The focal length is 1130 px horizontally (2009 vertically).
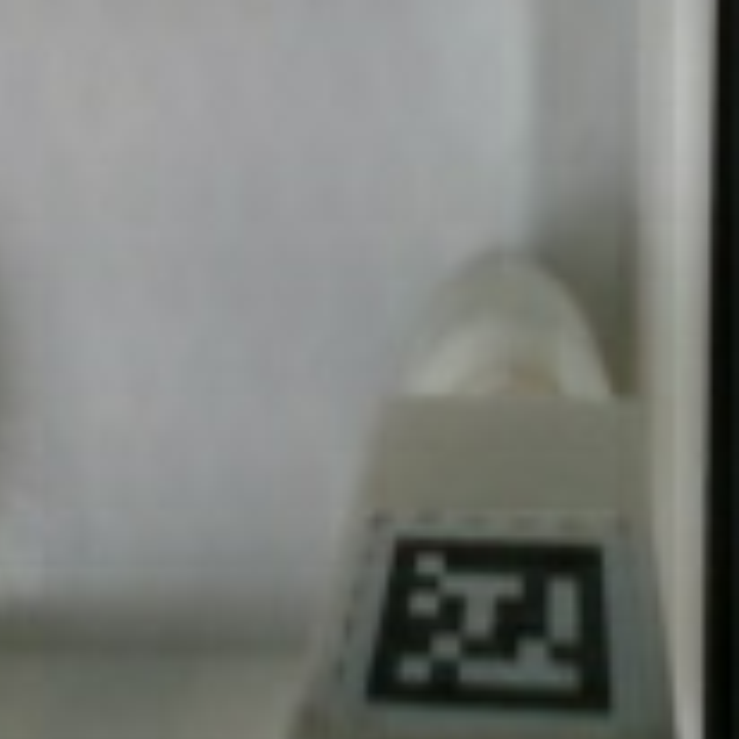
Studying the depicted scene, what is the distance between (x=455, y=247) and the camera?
17.3 cm

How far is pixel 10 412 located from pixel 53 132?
0.088 feet

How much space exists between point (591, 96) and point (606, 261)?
1.4cm

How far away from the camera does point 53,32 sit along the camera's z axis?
0.177 metres

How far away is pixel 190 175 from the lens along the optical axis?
0.177 m

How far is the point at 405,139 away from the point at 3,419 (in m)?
0.070

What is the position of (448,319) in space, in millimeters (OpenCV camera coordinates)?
(12, -4, 167)

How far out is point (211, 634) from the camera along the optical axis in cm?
18.5

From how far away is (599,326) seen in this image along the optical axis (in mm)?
171

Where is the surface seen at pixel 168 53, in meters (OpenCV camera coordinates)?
(-0.031, -0.027, 0.175)

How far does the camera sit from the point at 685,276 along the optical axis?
156 millimetres

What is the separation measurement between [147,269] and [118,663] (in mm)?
36

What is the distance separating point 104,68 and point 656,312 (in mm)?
86

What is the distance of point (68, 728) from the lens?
174mm

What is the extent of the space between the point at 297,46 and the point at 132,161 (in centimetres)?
2.8

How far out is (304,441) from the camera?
0.588ft

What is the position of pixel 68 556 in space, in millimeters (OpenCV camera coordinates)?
(-49, 17, 186)

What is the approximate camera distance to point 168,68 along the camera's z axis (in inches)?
6.91
